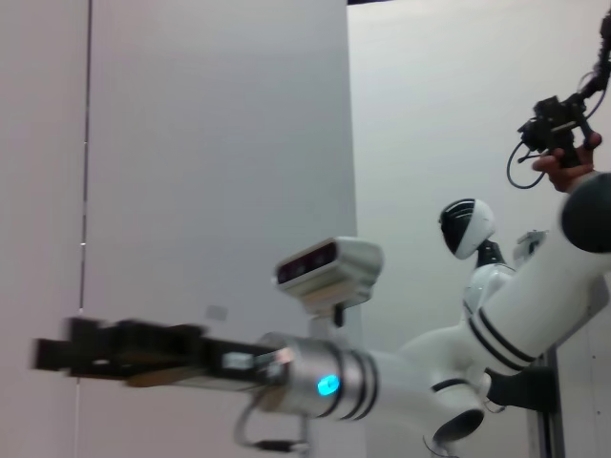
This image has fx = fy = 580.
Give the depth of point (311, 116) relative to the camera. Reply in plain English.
The estimated depth of point (311, 116) from the camera is 85.9 cm.
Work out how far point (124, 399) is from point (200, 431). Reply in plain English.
A string stretched from point (124, 399) to point (200, 431) would measure 11.6 cm.
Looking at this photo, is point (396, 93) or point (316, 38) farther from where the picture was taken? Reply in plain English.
Of point (396, 93) and point (316, 38), the one sitting further away is point (396, 93).
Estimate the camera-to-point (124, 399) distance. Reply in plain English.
Point (124, 399) lies at roughly 81.4 cm from the camera.
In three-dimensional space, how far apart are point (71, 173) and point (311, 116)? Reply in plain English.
The distance separating point (71, 173) and point (311, 116) is roughly 35.7 cm.
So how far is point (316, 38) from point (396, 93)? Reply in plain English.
The distance of point (316, 38) from point (396, 93) is about 221.3 cm.
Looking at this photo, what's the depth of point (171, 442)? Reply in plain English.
In camera coordinates, point (171, 442) has a depth of 79.6 cm.
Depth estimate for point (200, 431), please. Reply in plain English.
The z-distance from the camera to point (200, 431) is 79.4 cm.
